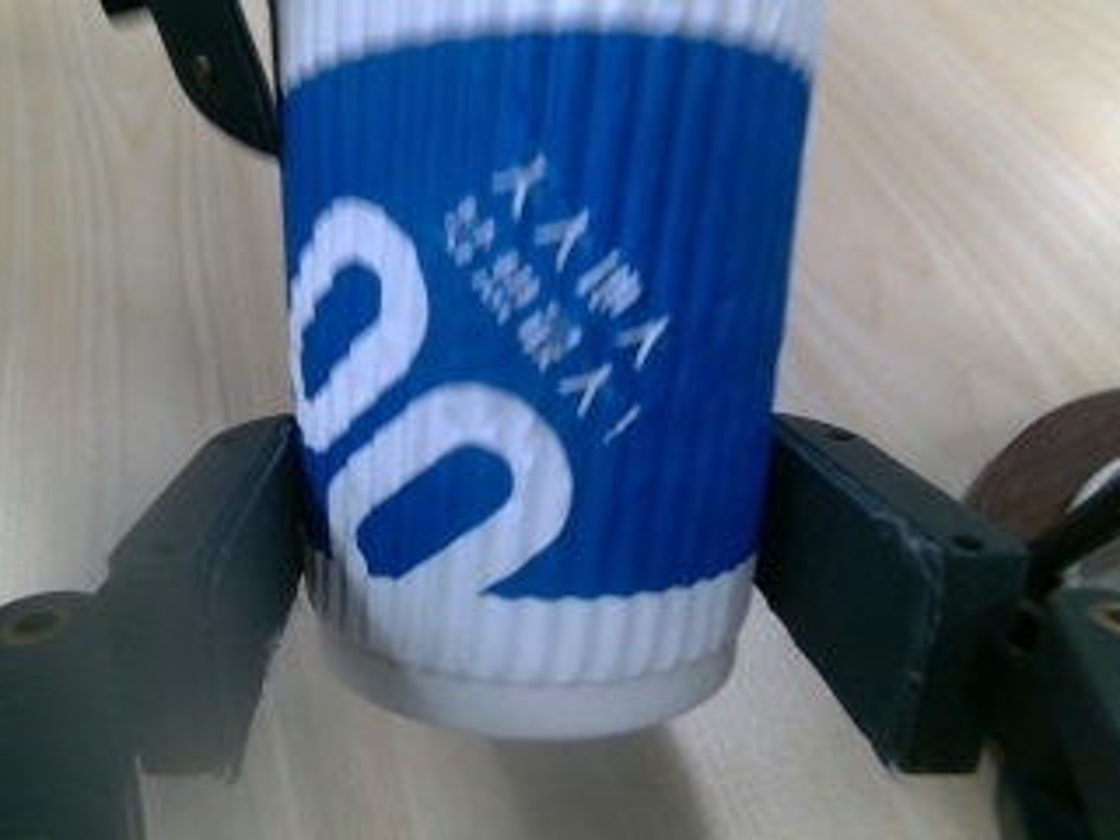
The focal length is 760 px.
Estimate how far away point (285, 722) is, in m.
0.136
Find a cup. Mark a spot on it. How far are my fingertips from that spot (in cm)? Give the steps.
Where the fingertips would meet: at (517, 463), depth ≈ 11.2 cm
Cup: at (544, 148), depth ≈ 5.9 cm
Forward = object depth - fingertip depth = 5.9 - 11.2 = -5.3 cm
Right of the fingertips ≈ -0.2 cm
Down from the fingertips ≈ -2.7 cm
Straight-line distance = √(forward² + right² + down²) = √((-5.3)² + (-0.2)² + (-2.7)²) = 6.0 cm
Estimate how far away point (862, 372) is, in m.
0.171
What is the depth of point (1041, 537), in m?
0.126
